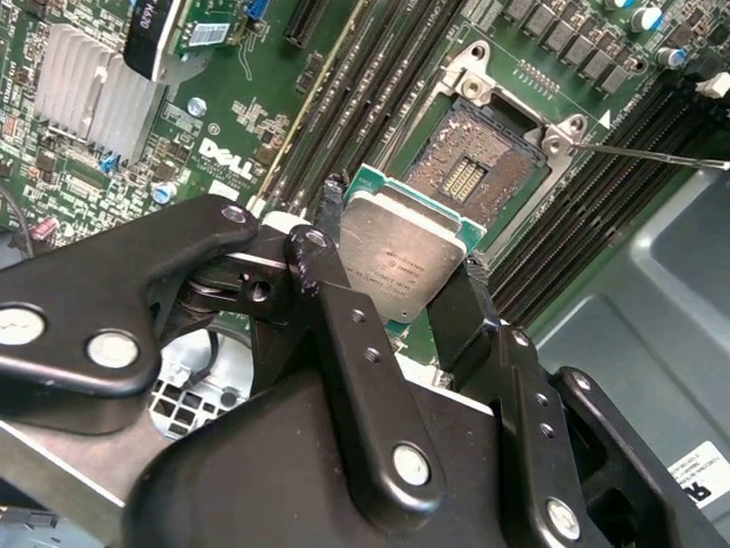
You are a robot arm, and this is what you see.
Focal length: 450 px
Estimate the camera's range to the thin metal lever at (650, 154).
roughly 159 mm
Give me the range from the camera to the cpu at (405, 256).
roughly 145 mm
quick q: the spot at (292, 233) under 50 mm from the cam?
no
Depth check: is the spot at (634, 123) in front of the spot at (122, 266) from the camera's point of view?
no
